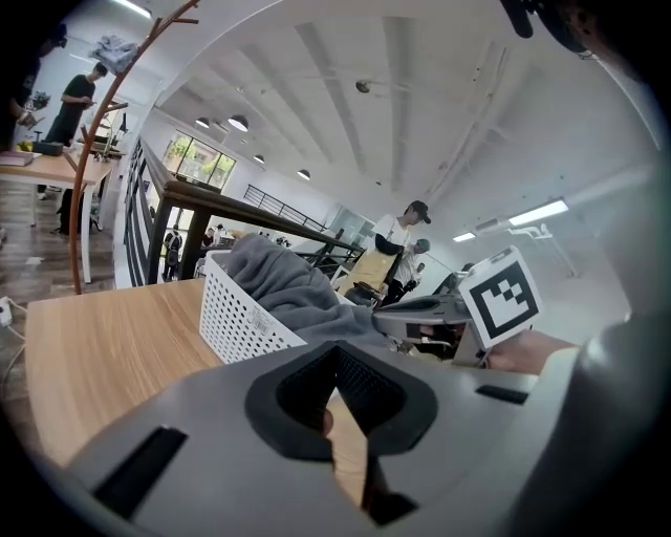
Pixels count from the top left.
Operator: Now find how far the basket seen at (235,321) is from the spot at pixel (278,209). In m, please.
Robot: 6.78
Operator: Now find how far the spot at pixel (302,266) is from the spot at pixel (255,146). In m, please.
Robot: 7.40
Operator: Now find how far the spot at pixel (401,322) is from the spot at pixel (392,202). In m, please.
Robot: 6.35
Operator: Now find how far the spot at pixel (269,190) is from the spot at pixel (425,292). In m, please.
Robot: 7.30
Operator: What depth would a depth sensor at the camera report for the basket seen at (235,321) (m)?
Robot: 0.24
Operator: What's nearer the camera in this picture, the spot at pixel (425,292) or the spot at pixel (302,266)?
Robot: spot at pixel (302,266)
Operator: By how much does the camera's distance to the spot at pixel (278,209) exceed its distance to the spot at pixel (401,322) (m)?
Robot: 6.02
